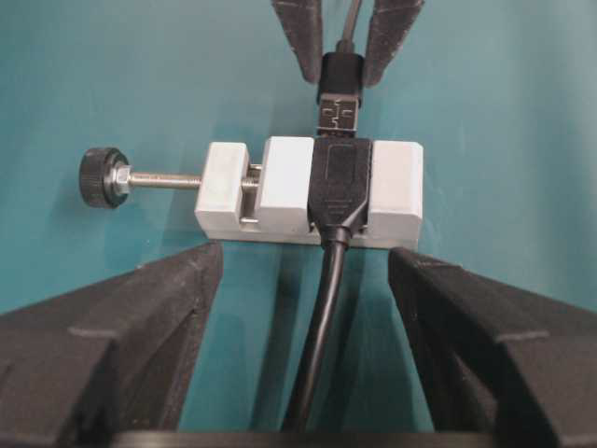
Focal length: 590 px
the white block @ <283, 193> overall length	3 centimeters
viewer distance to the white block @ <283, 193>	17 centimeters
